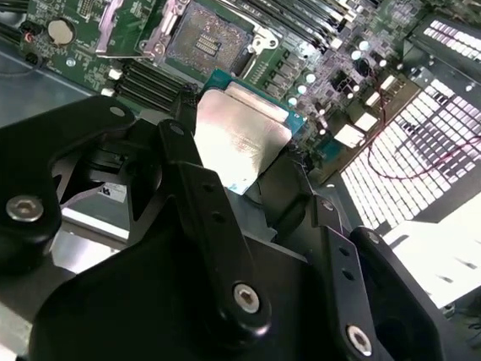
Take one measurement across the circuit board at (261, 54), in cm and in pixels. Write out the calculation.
Physical size ≈ 32.9 cm
Edge pixels: (24, 54), (401, 54)
Size in pixels = 401 - 24 = 377 px
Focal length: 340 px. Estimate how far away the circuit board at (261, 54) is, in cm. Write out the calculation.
Distance = focal length · physical size / size in pixels = 340 · 32.9 / 377 = 29.7 cm
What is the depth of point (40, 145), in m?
0.076
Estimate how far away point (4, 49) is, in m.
0.292
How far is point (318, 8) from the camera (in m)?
0.265
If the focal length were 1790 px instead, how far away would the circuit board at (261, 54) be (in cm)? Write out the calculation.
Distance = focal length · physical size / size in pixels = 1790 · 32.9 / 377 = 156.2 cm
